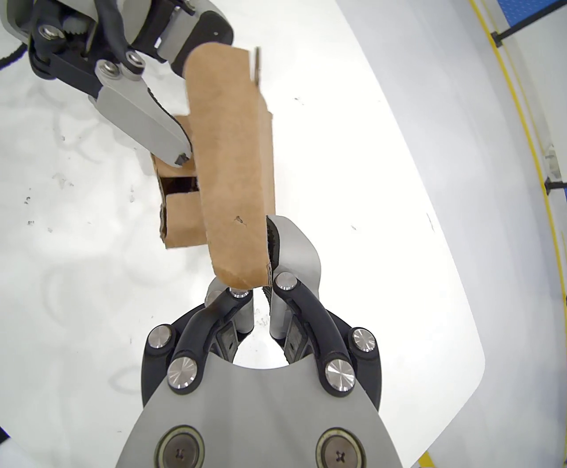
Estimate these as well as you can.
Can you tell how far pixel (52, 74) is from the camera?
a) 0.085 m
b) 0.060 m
a)

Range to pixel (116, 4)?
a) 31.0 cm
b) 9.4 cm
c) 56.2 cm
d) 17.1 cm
b)

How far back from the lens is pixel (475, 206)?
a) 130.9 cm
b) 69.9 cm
a)

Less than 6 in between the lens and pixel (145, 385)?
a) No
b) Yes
b)

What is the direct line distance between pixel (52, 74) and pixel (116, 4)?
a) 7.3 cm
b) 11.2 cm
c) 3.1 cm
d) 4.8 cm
d)

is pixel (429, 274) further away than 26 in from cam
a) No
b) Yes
a)

